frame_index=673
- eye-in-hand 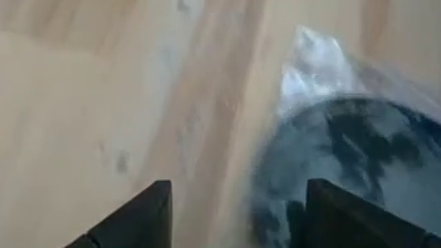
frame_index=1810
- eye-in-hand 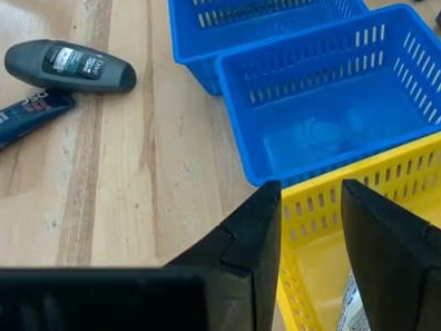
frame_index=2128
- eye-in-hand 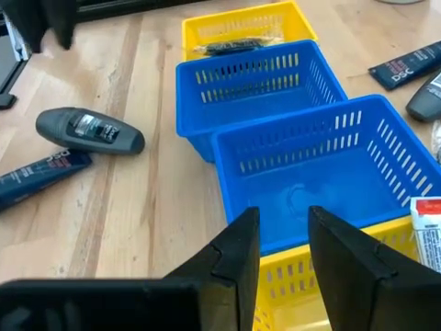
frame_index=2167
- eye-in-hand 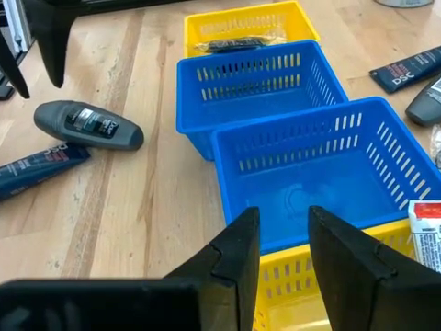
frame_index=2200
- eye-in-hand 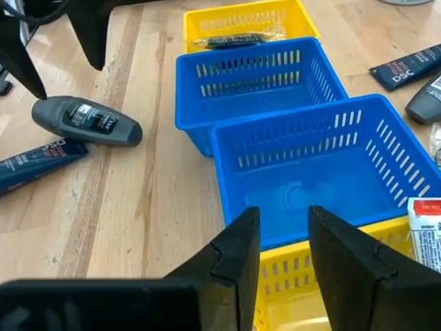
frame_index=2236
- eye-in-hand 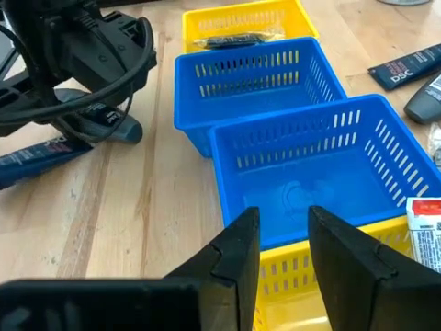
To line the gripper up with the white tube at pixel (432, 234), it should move 9.4 cm to the right and 4.2 cm down.
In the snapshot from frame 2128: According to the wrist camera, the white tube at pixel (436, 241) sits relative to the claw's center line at 4.5 cm down.
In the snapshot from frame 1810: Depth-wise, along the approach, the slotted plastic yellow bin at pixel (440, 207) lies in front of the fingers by 10.8 cm.
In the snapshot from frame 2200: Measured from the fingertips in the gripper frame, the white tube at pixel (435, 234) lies 9.5 cm to the right, 4.2 cm down and 5.2 cm forward.
